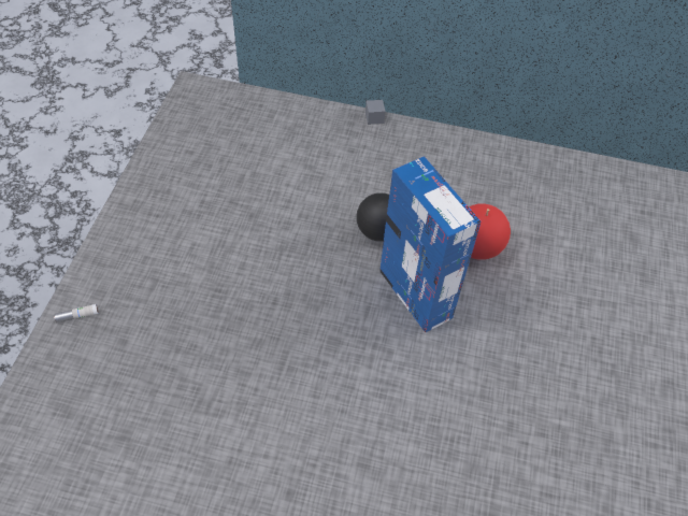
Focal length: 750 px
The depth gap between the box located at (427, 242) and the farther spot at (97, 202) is 1124 mm.
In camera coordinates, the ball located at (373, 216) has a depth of 848 mm.
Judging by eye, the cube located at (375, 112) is 986 mm from the camera.
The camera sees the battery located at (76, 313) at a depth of 808 mm.
